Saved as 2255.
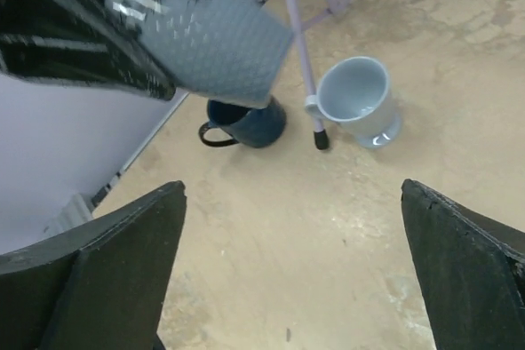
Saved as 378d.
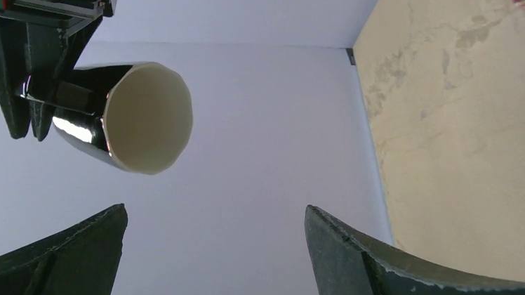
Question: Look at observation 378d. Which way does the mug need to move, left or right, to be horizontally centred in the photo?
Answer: right

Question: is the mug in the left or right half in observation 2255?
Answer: right

